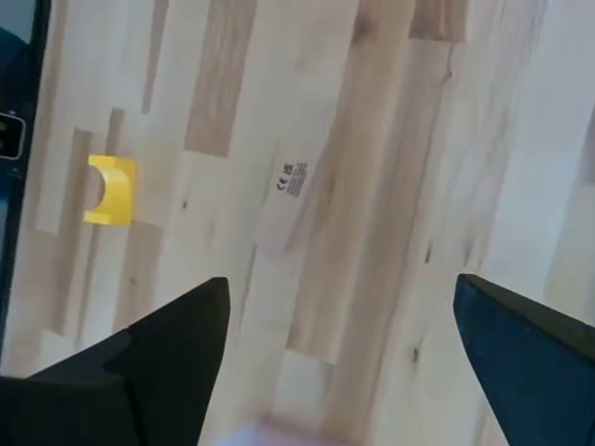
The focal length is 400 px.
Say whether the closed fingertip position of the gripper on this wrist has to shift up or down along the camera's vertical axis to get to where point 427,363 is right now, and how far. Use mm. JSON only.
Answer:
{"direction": "down", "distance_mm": 89}

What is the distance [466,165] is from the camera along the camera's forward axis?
293 millimetres

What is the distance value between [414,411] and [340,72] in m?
0.27

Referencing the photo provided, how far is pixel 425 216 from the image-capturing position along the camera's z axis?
30.3 centimetres

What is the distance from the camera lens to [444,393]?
301 millimetres

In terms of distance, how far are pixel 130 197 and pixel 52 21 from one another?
0.686ft

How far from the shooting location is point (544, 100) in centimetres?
27.6

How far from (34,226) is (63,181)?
0.206 ft

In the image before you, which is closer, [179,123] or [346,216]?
[346,216]

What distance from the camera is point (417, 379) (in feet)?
1.01

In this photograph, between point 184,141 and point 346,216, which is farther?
point 184,141

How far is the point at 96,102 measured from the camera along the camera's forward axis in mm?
398

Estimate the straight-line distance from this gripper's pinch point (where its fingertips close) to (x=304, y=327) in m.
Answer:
0.24

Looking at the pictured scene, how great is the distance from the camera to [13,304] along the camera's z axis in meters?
0.44

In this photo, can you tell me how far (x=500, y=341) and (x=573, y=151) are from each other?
9.86 inches

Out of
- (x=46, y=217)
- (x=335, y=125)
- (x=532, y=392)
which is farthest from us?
(x=46, y=217)

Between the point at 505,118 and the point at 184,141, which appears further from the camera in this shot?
the point at 184,141

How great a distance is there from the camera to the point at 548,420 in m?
0.07

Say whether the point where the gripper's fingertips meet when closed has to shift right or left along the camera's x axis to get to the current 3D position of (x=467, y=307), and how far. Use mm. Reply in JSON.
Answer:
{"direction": "right", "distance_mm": 30}

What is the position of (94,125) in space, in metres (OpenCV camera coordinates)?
(-0.201, -0.096, 0.399)

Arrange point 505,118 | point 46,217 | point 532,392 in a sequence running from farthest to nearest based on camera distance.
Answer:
point 46,217
point 505,118
point 532,392

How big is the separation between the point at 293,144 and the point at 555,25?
205 mm

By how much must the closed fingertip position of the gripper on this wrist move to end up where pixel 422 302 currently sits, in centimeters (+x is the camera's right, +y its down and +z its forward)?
(8.4, 4.2, 19.6)

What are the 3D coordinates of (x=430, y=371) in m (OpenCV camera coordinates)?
(0.102, 0.113, 0.304)

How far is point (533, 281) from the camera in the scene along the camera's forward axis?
0.921ft

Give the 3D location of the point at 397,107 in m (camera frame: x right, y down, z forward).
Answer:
(0.077, -0.089, 0.308)

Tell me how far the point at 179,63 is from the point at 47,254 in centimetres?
24.3
